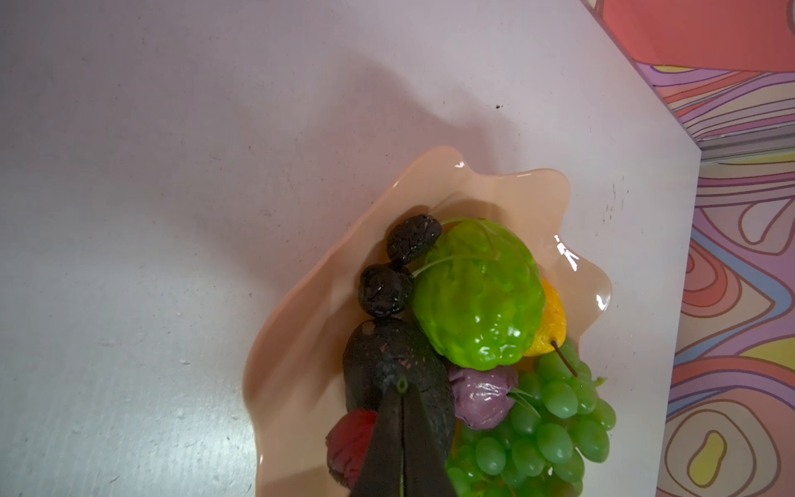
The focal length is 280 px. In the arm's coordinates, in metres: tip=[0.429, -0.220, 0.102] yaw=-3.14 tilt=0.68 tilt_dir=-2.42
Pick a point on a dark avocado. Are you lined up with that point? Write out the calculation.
Dark avocado: at (390, 351)
Where the gripper would land, going straight down: (351, 360)
Gap right in the picture: about 0.016 m
Gap up in the picture: about 0.004 m
Picture right, in the arm's axes = (cos(yaw), sin(yaw)) = (cos(-3.14), sin(-3.14)) = (-1.000, -0.002)
Picture up, in the arm's axes = (-sin(yaw), cos(yaw)) = (0.002, -1.000)
Move = gap right * picture right + gap up * picture up = 0.016 * (-1.000, -0.002) + 0.004 * (0.002, -1.000) = (-0.016, -0.004) m
Target = tip + move = (0.429, -0.220) + (-0.016, -0.004) = (0.413, -0.224) m
Distance to move = sqrt((-0.016)^2 + (-0.004)^2) = 0.016 m
Lined up (within 0.02 m)? 0.016 < 0.02, so yes
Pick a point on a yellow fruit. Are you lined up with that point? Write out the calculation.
Yellow fruit: at (550, 332)
Where the gripper would land, going straight down: (351, 360)
Gap right in the picture: about 0.113 m
Gap up in the picture: about 0.000 m
Picture right, in the arm's axes = (cos(yaw), sin(yaw)) = (cos(-3.14), sin(-3.14)) = (-1.000, -0.002)
Picture up, in the arm's axes = (-sin(yaw), cos(yaw)) = (0.002, -1.000)
Move = gap right * picture right + gap up * picture up = 0.113 * (-1.000, -0.002) + 0.000 * (0.002, -1.000) = (-0.113, 0.000) m
Target = tip + move = (0.429, -0.220) + (-0.113, 0.000) = (0.316, -0.220) m
Distance to move = sqrt((-0.113)^2 + 0.000^2) = 0.113 m
Lined up (within 0.02 m)? 0.113 >= 0.02, so no
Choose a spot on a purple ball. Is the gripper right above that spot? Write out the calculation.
Purple ball: at (481, 389)
Where the gripper would land, going straight down: (351, 360)
Gap right in the picture: about 0.080 m
Gap up in the picture: about -0.033 m
Picture right, in the arm's axes = (cos(yaw), sin(yaw)) = (cos(-3.14), sin(-3.14)) = (-1.000, -0.002)
Picture up, in the arm's axes = (-sin(yaw), cos(yaw)) = (0.002, -1.000)
Move = gap right * picture right + gap up * picture up = 0.080 * (-1.000, -0.002) + (-0.033) * (0.002, -1.000) = (-0.080, 0.033) m
Target = tip + move = (0.429, -0.220) + (-0.080, 0.033) = (0.349, -0.187) m
Distance to move = sqrt((-0.080)^2 + 0.033^2) = 0.087 m
Lined up (within 0.02 m)? 0.087 >= 0.02, so no
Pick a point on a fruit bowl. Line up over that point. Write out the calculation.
Fruit bowl: at (536, 189)
Where the gripper would land, going straight down: (351, 360)
Gap right in the picture: about 0.113 m
Gap up in the picture: about 0.080 m
Picture right, in the arm's axes = (cos(yaw), sin(yaw)) = (cos(-3.14), sin(-3.14)) = (-1.000, -0.002)
Picture up, in the arm's axes = (-sin(yaw), cos(yaw)) = (0.002, -1.000)
Move = gap right * picture right + gap up * picture up = 0.113 * (-1.000, -0.002) + 0.080 * (0.002, -1.000) = (-0.113, -0.080) m
Target = tip + move = (0.429, -0.220) + (-0.113, -0.080) = (0.316, -0.300) m
Distance to move = sqrt((-0.113)^2 + (-0.080)^2) = 0.138 m
Lined up before moving (within 0.02 m)? 0.138 >= 0.02, so no
